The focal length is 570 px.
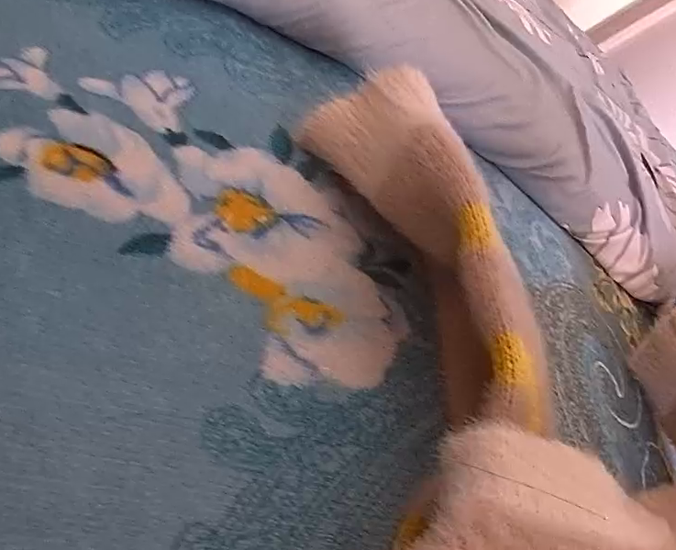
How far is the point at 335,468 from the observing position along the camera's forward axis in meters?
0.165

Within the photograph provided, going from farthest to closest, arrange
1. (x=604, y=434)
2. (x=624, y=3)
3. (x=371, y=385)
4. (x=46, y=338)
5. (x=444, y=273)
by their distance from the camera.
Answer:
(x=624, y=3) > (x=604, y=434) > (x=444, y=273) > (x=371, y=385) > (x=46, y=338)

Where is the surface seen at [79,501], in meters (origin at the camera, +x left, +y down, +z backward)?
(0.060, 0.049, -0.113)

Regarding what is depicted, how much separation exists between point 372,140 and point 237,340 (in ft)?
0.314

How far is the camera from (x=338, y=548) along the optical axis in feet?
0.492

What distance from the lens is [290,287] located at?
0.629ft

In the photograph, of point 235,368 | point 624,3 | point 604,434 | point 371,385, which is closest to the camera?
point 235,368

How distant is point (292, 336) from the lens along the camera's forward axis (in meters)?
0.181

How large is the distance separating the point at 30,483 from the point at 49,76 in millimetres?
138

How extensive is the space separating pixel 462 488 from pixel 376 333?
3.14 inches

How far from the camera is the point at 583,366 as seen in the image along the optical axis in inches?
12.67

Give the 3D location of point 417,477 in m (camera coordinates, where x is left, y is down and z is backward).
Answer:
(-0.028, 0.069, -0.185)

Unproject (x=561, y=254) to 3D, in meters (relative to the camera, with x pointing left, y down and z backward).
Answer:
(-0.150, -0.020, -0.363)

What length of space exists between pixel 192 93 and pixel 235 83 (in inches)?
1.06

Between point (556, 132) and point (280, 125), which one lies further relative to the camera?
point (556, 132)

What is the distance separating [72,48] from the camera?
0.186m

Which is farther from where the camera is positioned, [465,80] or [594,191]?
[594,191]

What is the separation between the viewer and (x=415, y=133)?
201mm

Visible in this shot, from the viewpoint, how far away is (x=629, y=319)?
1.359 feet

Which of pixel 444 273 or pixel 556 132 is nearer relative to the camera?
pixel 444 273

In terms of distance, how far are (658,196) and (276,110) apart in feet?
1.402

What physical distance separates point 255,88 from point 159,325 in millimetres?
131

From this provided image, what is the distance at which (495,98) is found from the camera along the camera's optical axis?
0.320 metres
